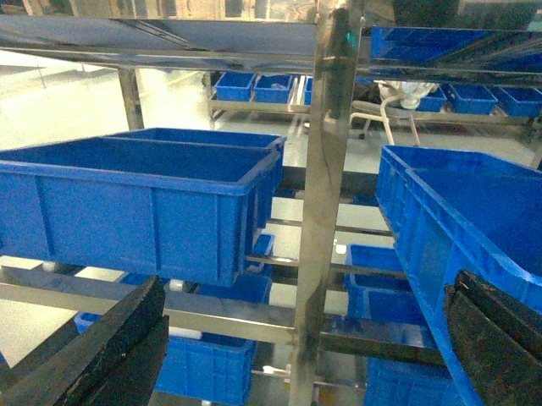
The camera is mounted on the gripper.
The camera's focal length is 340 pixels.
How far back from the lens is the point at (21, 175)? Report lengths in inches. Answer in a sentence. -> That's 20.6 inches.
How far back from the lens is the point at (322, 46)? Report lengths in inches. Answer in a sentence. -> That's 11.6 inches.
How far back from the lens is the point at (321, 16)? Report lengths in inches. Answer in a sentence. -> That's 11.3 inches.
